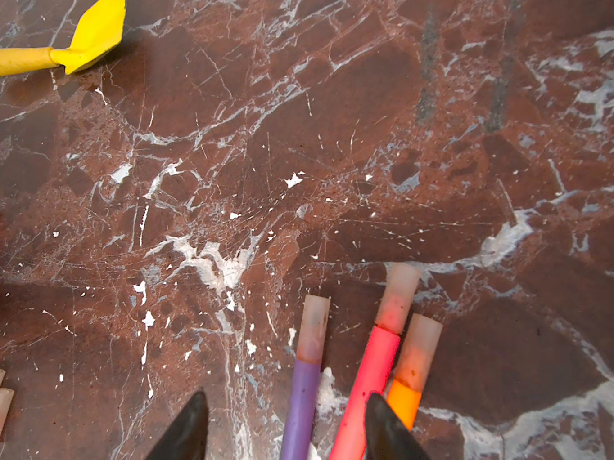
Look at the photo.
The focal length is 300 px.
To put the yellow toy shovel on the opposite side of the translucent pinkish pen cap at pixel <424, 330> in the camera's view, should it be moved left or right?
right
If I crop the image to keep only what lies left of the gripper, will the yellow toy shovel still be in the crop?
yes
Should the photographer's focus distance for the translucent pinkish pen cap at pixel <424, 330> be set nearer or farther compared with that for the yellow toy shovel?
nearer
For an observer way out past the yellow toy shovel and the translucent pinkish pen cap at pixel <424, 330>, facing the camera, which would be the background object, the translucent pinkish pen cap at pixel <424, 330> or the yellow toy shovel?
the translucent pinkish pen cap
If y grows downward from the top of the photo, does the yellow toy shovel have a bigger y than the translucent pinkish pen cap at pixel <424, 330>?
no
